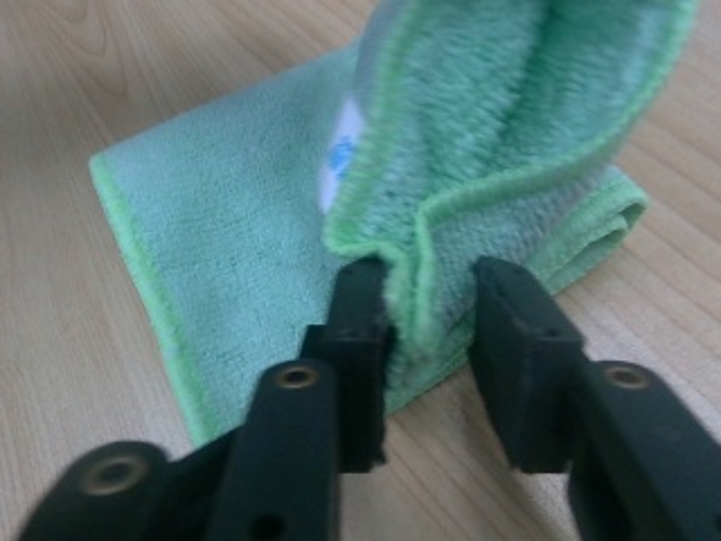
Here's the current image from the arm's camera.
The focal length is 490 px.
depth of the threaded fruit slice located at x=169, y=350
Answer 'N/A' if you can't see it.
N/A
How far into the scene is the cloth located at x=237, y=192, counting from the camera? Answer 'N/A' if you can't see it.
roughly 153 millimetres
